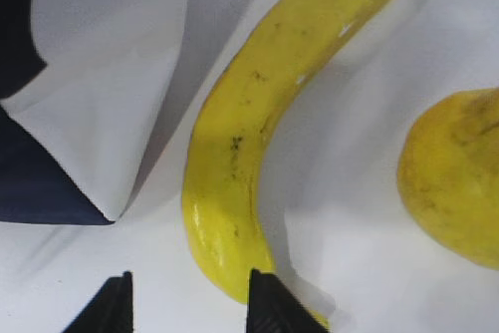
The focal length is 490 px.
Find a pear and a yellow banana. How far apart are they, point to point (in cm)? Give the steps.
Pear: pixel (459, 181), depth ≈ 17.4 cm
Yellow banana: pixel (236, 153), depth ≈ 20.0 cm
Difference in the image plane ≈ 7.8 cm
Depth difference = 20.0 − 17.4 = 2.6 cm
Distance = √(difference in the image plane² + depth difference²) = √(7.8² + 2.6²) = 8.2 cm
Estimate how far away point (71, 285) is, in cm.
23.6
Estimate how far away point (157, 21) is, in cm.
16.0
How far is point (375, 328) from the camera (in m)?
0.22
